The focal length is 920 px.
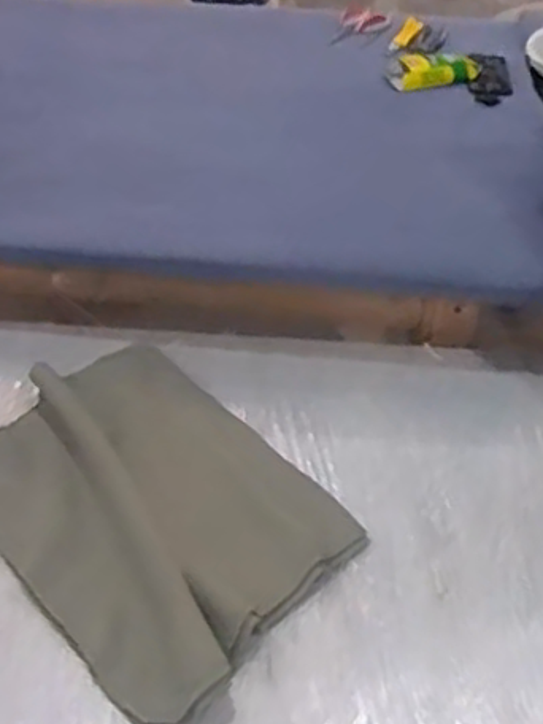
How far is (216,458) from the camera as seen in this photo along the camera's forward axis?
115.9cm

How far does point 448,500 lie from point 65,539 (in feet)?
1.51

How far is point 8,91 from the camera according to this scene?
1667 mm

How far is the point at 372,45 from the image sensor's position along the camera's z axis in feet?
6.10

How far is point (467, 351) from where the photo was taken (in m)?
1.37

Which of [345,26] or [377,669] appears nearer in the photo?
[377,669]

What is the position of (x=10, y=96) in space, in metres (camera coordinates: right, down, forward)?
(-0.470, -0.479, 1.650)

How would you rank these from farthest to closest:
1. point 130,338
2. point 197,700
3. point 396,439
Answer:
point 130,338 → point 396,439 → point 197,700

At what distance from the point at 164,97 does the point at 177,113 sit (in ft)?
0.25

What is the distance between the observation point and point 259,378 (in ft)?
4.30

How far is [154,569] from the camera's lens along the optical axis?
3.375 ft

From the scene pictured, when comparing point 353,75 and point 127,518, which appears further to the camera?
point 353,75

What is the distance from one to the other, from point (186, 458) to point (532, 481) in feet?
1.42

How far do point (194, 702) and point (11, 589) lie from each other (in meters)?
0.26

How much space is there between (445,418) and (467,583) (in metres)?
0.27

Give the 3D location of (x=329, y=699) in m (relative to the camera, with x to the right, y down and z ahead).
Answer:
(0.058, 0.340, 0.933)

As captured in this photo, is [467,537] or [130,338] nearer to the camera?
[467,537]

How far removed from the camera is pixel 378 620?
3.278 feet

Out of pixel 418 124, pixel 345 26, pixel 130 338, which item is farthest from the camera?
pixel 345 26

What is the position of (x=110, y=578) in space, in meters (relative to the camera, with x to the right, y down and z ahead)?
(-0.180, 0.242, 1.032)

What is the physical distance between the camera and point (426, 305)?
4.475 ft

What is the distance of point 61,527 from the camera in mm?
1088

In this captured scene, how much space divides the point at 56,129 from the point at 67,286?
0.985 feet
